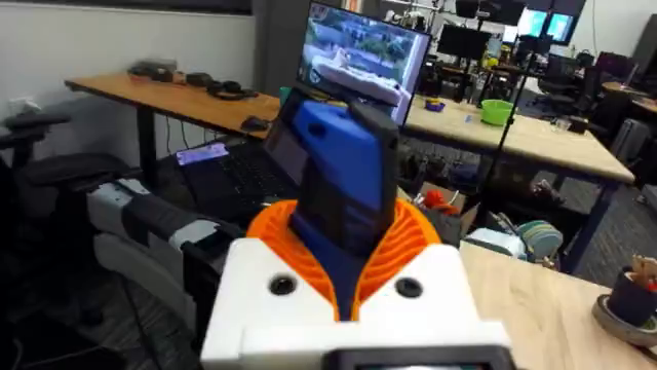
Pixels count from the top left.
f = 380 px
From the viewpoint of this photo, the point at (137,341) is one hundred fifty-six centimetres away.
Along the camera's viewing axis, the point at (30,40) is one hundred seventy-eight centimetres out.
The point at (614,90) appears at a camera distance of five hundred five centimetres.
The direct distance between the point at (458,168) and the point at (624,147) works out to two hundred eighty-two centimetres.
